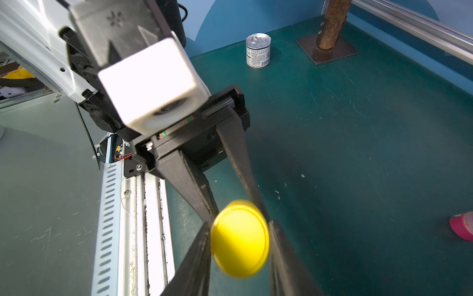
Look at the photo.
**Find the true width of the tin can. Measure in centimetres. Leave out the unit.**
6.9

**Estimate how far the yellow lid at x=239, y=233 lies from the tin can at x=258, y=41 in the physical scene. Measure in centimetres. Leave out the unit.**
50.8

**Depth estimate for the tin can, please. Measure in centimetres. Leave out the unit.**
48.5

